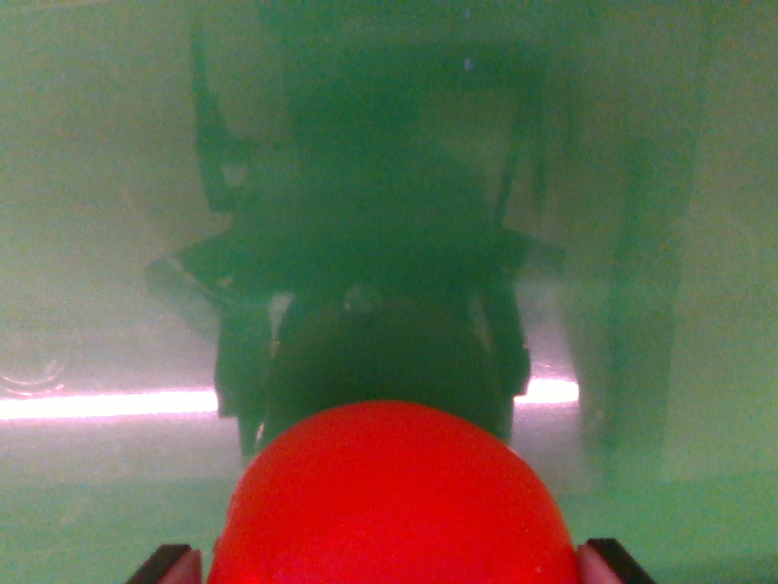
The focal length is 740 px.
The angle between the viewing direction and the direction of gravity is 18°.
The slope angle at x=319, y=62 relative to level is 0°.
